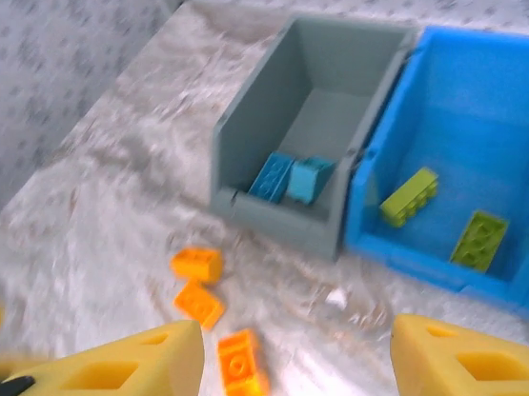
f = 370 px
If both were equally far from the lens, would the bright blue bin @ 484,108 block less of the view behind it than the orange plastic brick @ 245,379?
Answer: no
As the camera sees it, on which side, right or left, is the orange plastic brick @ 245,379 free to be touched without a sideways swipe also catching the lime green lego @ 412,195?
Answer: left
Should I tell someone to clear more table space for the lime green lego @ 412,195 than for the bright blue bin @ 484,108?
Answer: no
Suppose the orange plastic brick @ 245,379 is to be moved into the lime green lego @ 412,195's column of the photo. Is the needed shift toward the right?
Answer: yes
